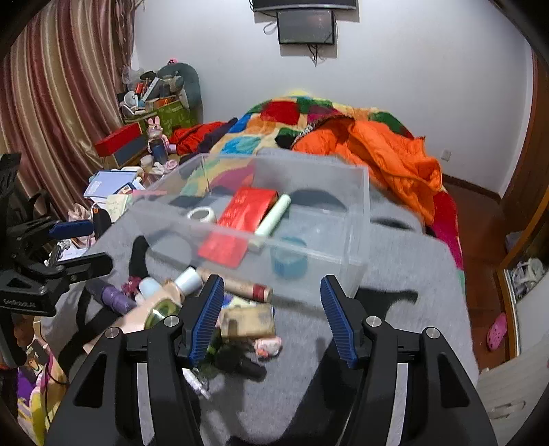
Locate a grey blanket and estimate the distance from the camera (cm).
(x=394, y=292), 18.0 cm
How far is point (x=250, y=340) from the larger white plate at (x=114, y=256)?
Not visible
